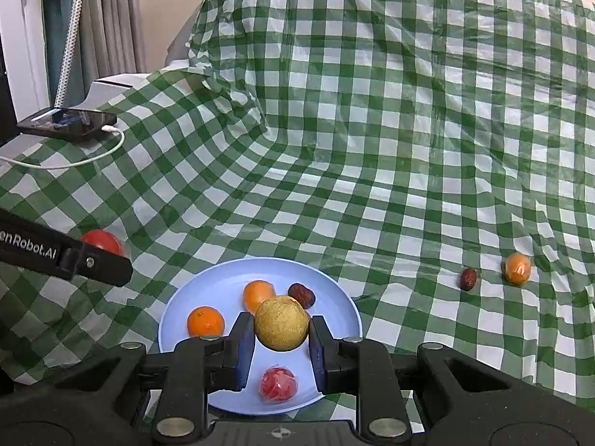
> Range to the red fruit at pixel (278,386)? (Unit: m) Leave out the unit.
0.287
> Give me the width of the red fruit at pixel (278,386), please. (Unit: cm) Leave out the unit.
3.2
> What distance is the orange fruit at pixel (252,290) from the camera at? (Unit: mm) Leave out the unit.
376
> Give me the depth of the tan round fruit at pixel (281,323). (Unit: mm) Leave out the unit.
131
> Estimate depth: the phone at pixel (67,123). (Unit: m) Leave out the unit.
0.412
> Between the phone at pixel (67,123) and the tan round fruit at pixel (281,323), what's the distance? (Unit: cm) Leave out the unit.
45.0
